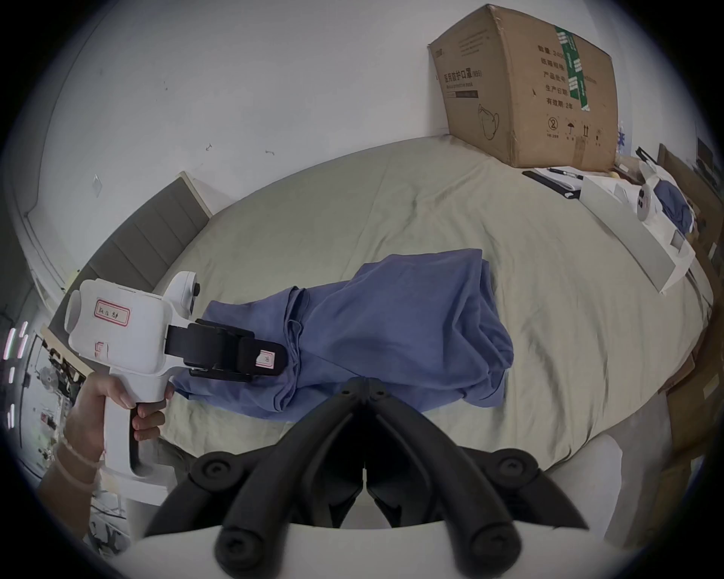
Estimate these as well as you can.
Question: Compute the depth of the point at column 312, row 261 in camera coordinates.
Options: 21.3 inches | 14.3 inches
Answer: 14.3 inches

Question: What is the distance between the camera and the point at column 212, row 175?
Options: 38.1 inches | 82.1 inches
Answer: 38.1 inches

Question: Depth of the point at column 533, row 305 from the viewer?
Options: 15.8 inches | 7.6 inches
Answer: 7.6 inches

